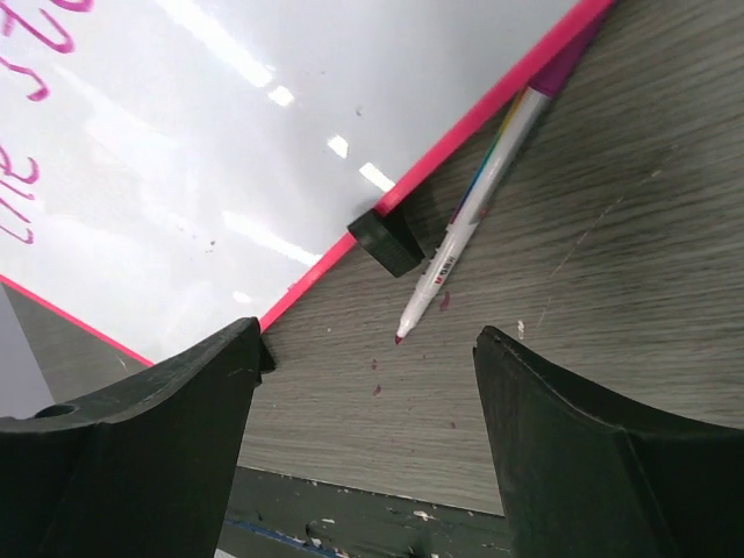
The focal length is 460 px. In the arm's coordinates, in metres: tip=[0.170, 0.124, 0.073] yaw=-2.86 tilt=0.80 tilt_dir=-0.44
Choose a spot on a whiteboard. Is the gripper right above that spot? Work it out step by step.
Whiteboard: at (194, 145)
Where the gripper would land: (455, 278)
Error right in the image ≈ -0.080 m
Error up in the image ≈ 0.054 m
Image right, in the arm's axes = (cos(yaw), sin(yaw)) = (cos(-2.86), sin(-2.86)) = (-0.961, -0.278)
Image up, in the arm's axes = (-sin(yaw), cos(yaw)) = (0.278, -0.961)
Move = error right × image right + error up × image up = -0.080 × (-0.961, -0.278) + 0.054 × (0.278, -0.961) = (0.092, -0.030) m
Target = tip + move = (0.170, 0.124) + (0.092, -0.030) = (0.262, 0.094) m
Distance to move = √(0.092² + (-0.030)²) = 0.097 m
Lined up (within 0.02 m)? 0.097 ≥ 0.02, so no
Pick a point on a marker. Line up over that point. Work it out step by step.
Marker: at (546, 84)
Where the gripper would land: (455, 278)
Error right in the image ≈ 0.031 m
Error up in the image ≈ 0.076 m
Image right, in the arm's axes = (cos(yaw), sin(yaw)) = (cos(-2.86), sin(-2.86)) = (-0.961, -0.278)
Image up, in the arm's axes = (-sin(yaw), cos(yaw)) = (0.278, -0.961)
Move = error right × image right + error up × image up = 0.031 × (-0.961, -0.278) + 0.076 × (0.278, -0.961) = (-0.009, -0.082) m
Target = tip + move = (0.170, 0.124) + (-0.009, -0.082) = (0.161, 0.042) m
Distance to move = √((-0.009)² + (-0.082)²) = 0.082 m
Already lined up (within 0.02 m)? 0.082 ≥ 0.02, so no
